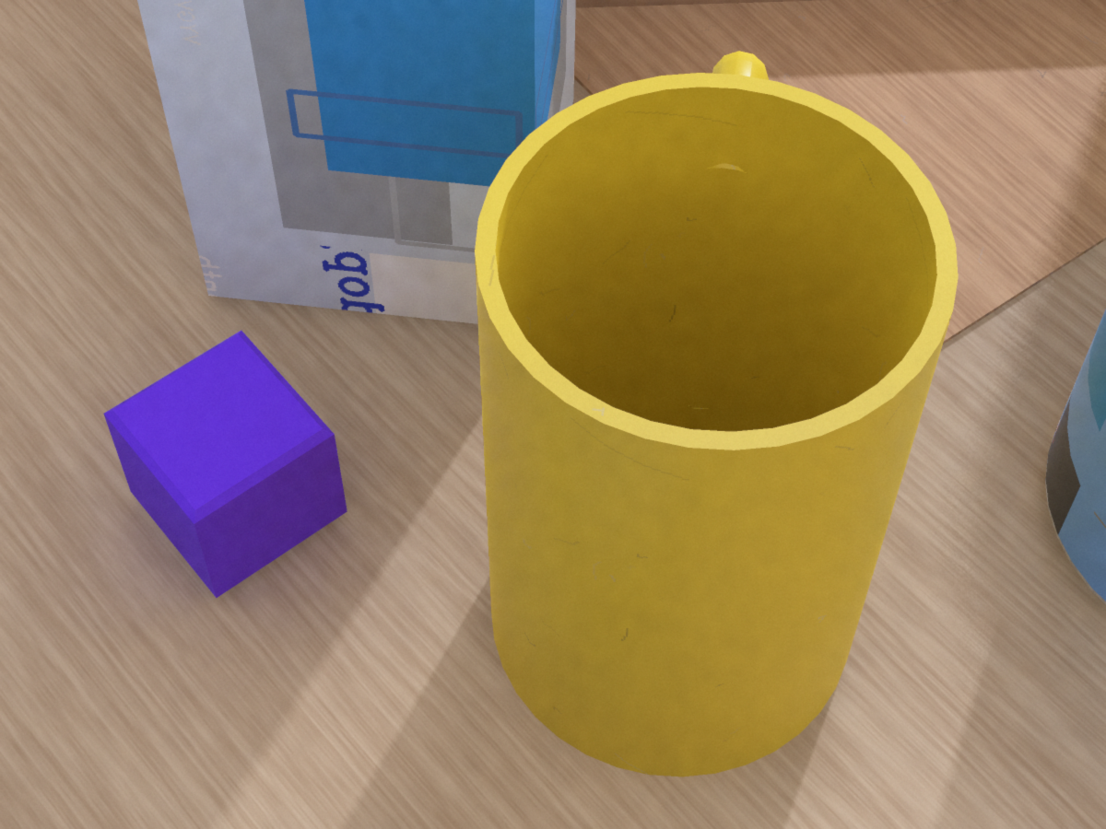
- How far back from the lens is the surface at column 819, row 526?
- 27.7 cm.
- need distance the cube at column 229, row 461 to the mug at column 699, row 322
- 9.0 cm.
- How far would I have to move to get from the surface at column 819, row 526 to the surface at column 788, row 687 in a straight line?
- 5.6 cm.
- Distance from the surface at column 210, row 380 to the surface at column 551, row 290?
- 7.8 cm.
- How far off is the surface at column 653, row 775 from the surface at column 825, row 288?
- 9.6 cm.
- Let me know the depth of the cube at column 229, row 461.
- 34.5 cm.
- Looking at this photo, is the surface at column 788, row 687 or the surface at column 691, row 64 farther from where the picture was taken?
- The surface at column 691, row 64.
